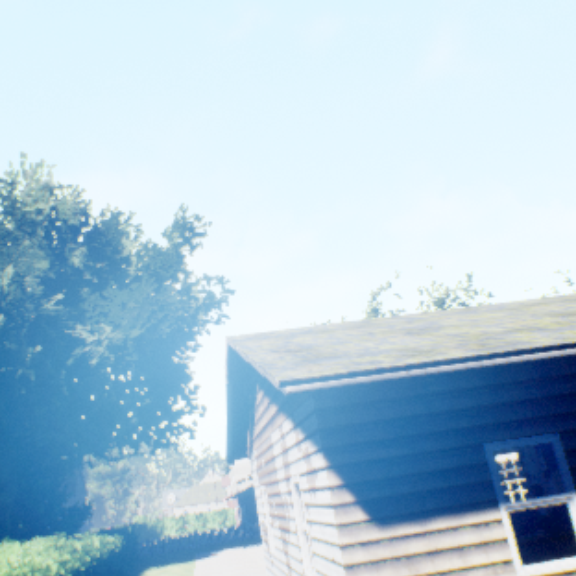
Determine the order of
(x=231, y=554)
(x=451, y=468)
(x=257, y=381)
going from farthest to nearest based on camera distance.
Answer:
(x=231, y=554)
(x=257, y=381)
(x=451, y=468)

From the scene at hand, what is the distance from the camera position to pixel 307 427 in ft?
27.0

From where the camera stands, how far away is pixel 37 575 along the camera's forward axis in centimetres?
1668

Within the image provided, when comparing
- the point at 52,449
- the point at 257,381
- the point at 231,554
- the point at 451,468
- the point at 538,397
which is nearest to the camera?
the point at 451,468

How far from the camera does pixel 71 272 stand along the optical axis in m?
40.3

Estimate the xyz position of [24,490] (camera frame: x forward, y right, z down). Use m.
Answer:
(38.14, -17.91, 13.81)

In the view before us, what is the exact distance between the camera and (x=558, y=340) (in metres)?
7.24

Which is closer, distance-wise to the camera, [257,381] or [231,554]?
[257,381]

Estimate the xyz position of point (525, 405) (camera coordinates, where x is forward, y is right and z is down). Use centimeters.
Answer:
(807, 310, 158)

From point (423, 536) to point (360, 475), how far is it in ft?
3.36

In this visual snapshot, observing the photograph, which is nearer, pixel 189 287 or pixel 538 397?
pixel 538 397

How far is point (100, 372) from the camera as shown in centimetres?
4058

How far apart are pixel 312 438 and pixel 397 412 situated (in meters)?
1.18

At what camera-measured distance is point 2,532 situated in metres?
35.9

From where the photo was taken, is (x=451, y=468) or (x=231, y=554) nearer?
(x=451, y=468)

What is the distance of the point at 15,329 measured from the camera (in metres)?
33.5

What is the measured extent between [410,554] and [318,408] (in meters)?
2.05

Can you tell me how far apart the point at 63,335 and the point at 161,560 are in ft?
56.8

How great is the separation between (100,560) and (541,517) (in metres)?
19.3

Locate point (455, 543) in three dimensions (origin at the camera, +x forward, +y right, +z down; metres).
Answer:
(7.31, 2.01, 3.15)

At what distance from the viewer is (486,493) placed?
24.9ft

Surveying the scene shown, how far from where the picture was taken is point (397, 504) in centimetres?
737

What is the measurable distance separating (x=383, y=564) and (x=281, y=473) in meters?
4.28
